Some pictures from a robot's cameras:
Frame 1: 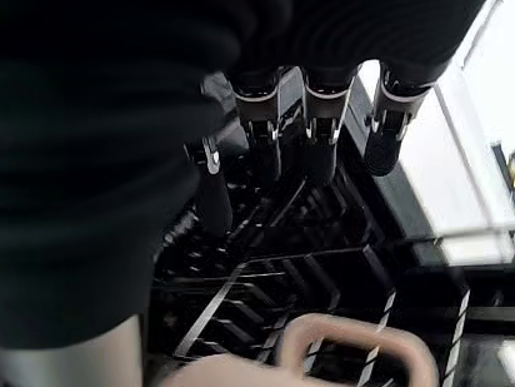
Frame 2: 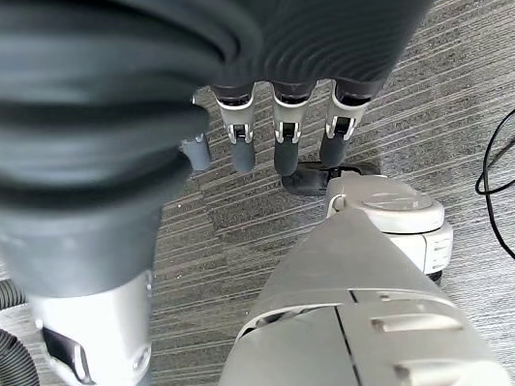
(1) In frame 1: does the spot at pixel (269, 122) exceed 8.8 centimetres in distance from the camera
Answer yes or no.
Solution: yes
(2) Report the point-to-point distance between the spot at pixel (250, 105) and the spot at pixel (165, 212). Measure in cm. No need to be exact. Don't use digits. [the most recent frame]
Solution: sixty-six centimetres
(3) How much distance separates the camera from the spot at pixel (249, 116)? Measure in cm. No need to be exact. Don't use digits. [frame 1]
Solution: fifteen centimetres
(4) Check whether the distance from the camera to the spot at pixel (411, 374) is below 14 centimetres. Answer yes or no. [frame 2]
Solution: yes
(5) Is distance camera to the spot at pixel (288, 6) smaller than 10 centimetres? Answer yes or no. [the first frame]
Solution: yes
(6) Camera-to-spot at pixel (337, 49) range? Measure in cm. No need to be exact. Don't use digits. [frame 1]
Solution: eight centimetres
